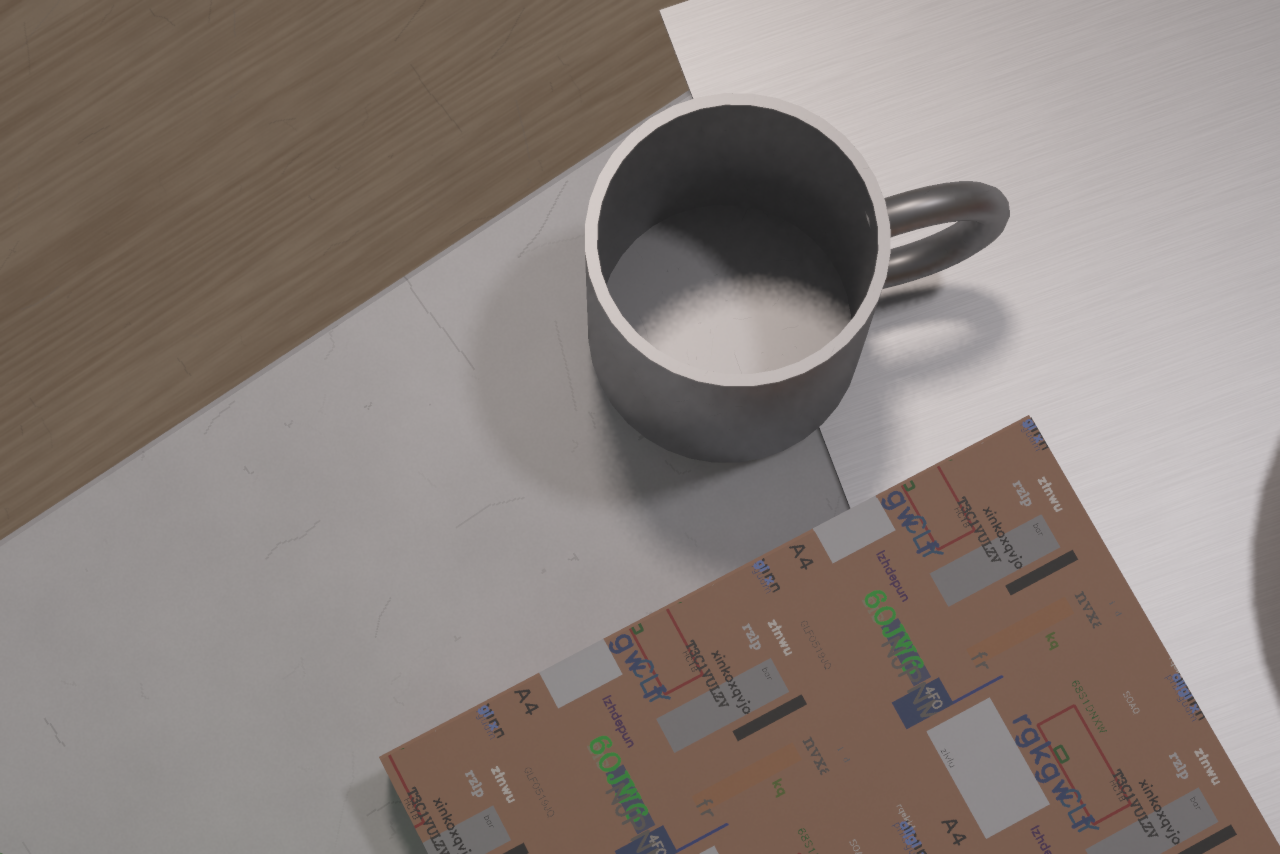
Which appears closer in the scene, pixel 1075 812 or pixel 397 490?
pixel 1075 812

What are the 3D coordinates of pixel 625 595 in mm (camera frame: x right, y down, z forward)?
(-4, 45, 755)

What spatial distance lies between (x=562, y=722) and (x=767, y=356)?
0.388ft

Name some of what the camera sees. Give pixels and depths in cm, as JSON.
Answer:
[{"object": "mug", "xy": [751, 270], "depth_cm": 76.9}]

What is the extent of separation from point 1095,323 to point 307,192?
0.72 metres

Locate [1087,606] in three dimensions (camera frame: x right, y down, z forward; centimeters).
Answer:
(11.5, 4.6, 72.5)

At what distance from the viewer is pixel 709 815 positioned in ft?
2.33

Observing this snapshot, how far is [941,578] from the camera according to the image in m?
0.73

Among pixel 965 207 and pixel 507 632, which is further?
pixel 507 632

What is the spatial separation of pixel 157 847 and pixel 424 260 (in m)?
0.70

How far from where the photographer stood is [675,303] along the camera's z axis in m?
0.77

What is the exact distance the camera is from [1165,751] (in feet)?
2.35

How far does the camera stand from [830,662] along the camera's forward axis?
72.1 centimetres

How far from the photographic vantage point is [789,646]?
722mm

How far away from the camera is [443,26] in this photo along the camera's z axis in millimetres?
1442

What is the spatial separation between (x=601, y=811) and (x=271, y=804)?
0.301ft

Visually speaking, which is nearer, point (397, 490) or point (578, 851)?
point (578, 851)

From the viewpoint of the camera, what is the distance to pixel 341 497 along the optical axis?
0.76 metres
